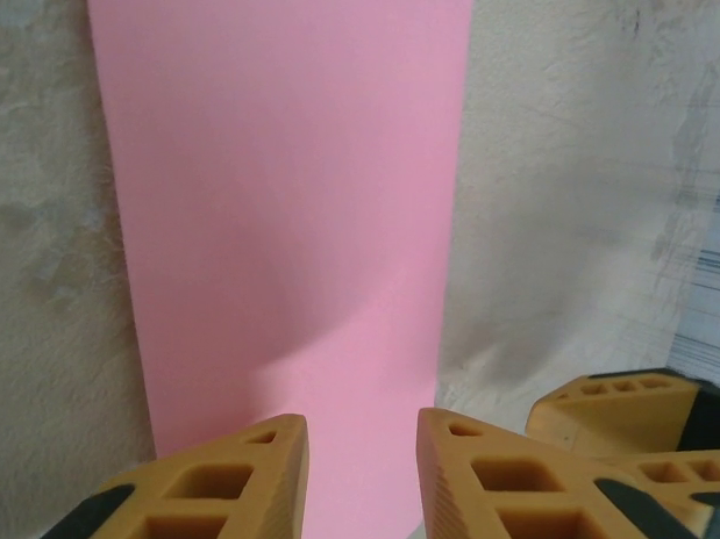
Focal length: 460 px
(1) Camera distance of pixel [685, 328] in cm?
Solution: 57.3cm.
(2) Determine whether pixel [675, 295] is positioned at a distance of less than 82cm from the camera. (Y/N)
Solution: Y.
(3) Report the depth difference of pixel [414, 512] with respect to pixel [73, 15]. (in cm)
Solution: 12.2cm.
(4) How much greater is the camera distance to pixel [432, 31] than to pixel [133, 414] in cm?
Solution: 2.8cm.
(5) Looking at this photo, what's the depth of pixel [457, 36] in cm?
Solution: 12.2cm.
